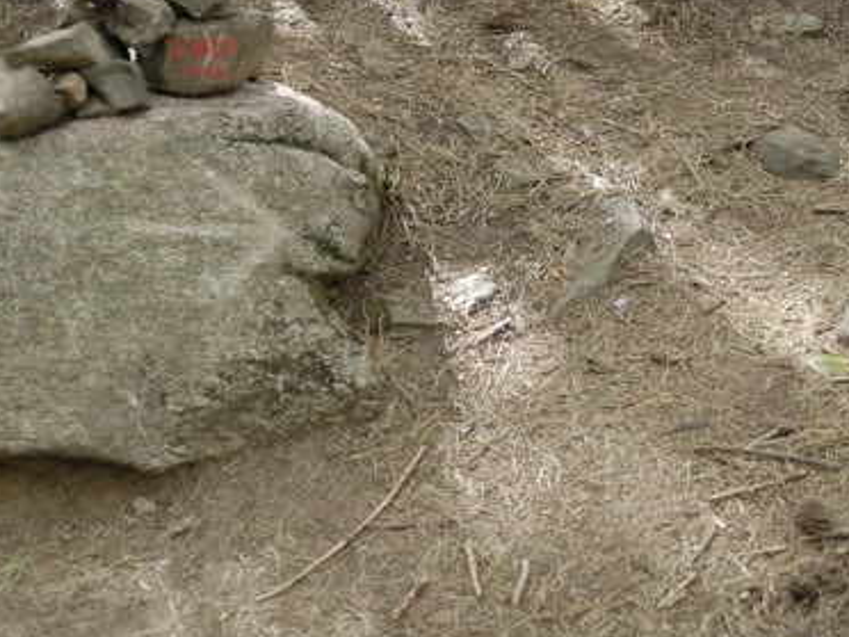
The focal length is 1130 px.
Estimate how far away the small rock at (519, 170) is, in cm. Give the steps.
Edges: (492, 172), (546, 172)
True size ≈ 25.0 cm
Size in the image = 546 − 492 = 54 px
Distance = focal length × true size / size in the image = 1130 × 25.0 / 54 = 523.1 cm
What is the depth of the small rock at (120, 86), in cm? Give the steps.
Edges: (91, 94), (143, 74)
True size ≈ 22.3 cm
Size in the image = √((143 − 91)² + (94 − 74)²) = 56 px
Distance = focal length × true size / size in the image = 1130 × 22.3 / 56 = 450.0 cm
